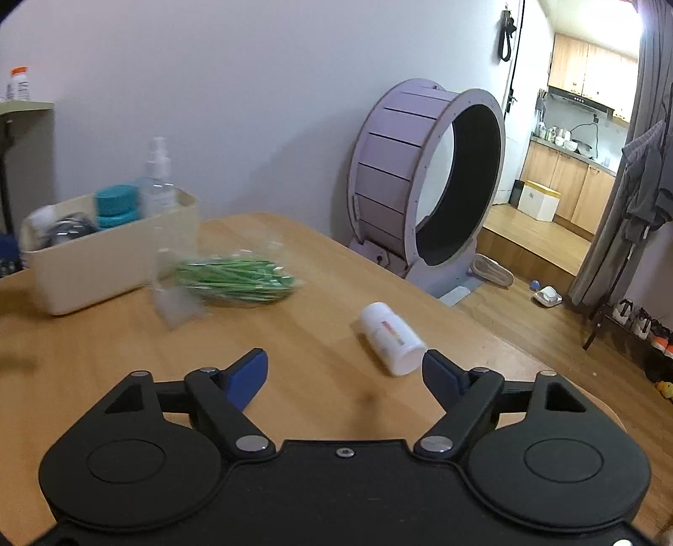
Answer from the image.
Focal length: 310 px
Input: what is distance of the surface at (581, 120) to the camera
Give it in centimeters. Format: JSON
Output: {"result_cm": 246.7}
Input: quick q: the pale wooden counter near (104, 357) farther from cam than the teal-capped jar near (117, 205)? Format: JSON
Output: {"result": false}
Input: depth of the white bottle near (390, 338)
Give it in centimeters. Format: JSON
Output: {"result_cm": 22.8}
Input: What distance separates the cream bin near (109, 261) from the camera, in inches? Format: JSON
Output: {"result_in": 8.8}
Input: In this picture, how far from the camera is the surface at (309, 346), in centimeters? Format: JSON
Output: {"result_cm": 24.8}
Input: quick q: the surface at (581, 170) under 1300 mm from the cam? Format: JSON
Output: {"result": false}
